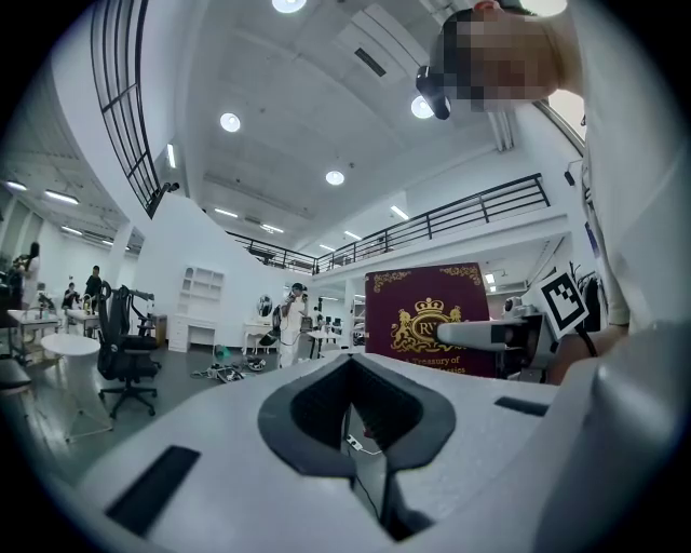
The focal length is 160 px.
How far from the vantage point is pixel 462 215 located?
3.142m

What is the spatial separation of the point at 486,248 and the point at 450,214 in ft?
4.265

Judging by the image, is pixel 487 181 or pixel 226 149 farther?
pixel 226 149

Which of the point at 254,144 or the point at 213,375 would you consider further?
the point at 254,144

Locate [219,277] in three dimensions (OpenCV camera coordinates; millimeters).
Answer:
(-3146, 46, 3480)

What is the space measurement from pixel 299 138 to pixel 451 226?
4894 millimetres

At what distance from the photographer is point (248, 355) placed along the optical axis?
3.356 metres

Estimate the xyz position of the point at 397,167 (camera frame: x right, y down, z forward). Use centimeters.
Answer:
(163.7, -341.6, 453.4)

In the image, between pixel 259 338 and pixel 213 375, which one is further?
pixel 259 338

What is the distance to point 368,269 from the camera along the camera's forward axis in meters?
4.770

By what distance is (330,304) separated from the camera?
928.9 cm

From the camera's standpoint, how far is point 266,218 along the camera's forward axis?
789.2 cm

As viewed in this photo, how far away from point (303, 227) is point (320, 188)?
3.123 meters

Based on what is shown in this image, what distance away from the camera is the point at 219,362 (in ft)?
8.276

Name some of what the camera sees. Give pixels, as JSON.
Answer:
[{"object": "book", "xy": [421, 319]}]

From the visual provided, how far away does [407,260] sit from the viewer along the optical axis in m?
3.861

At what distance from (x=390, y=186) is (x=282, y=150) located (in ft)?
12.225

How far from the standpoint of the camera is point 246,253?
4121 mm
